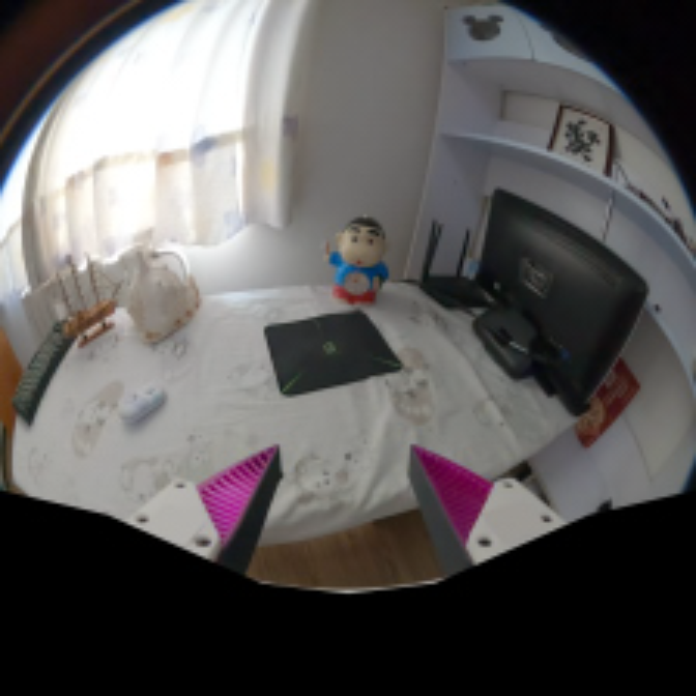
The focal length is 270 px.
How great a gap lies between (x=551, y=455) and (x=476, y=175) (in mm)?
1022

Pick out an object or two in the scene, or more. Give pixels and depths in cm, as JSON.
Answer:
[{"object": "white patterned table cover", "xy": [187, 389], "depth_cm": 42.9}, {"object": "white desk", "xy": [219, 436], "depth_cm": 37.7}, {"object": "monitor", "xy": [560, 287], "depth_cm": 43.7}, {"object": "black mousepad", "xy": [330, 349], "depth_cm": 56.4}, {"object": "figurine", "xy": [361, 259], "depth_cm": 60.0}]

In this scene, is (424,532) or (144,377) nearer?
(144,377)

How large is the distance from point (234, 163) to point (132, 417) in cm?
66.7

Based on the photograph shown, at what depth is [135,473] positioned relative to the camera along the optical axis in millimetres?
281

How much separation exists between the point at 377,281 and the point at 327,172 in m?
0.417

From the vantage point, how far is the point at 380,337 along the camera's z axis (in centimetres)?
61.8

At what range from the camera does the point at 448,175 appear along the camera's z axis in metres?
0.799

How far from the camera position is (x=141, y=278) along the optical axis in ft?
1.500

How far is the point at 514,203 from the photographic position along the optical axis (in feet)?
1.681

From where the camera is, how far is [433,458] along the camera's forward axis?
0.130 m

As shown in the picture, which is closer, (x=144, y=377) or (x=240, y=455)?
(x=240, y=455)

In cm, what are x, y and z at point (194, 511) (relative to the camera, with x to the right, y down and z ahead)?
(-5.7, 6.1, 7.4)

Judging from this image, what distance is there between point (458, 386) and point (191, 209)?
0.833 meters

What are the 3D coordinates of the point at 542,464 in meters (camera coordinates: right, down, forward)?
(0.541, 0.328, 0.555)

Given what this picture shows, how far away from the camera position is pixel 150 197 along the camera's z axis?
578 mm

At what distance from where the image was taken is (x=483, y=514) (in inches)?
3.02

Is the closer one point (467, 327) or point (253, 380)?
point (253, 380)
